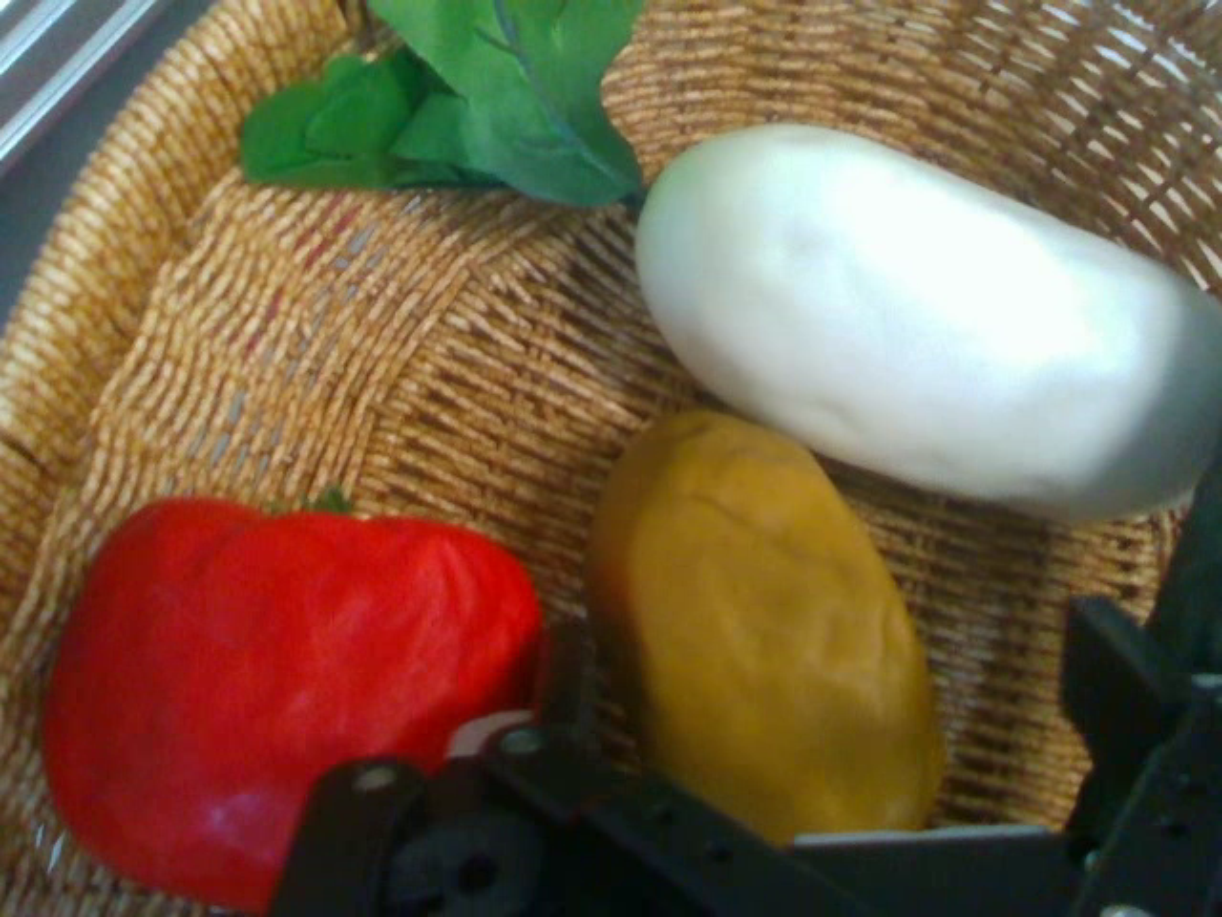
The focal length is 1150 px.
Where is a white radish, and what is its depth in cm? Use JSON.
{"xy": [917, 316], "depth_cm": 20.9}
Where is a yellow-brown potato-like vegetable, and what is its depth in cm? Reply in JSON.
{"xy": [764, 612], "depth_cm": 18.8}
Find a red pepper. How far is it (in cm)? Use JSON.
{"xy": [270, 690], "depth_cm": 16.8}
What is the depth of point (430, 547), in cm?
18.3
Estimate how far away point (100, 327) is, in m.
0.191
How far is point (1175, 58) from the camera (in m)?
0.238
